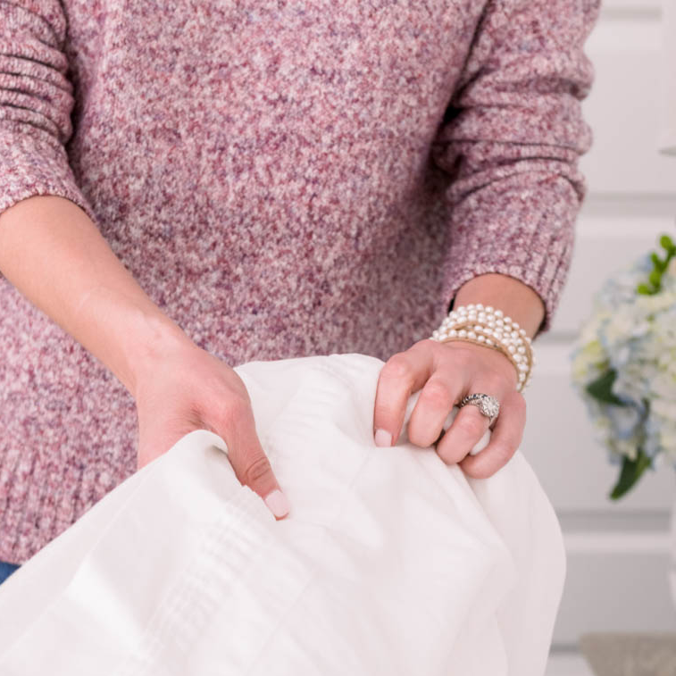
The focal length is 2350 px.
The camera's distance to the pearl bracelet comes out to 1.66 meters.
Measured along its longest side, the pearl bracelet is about 0.07 meters.
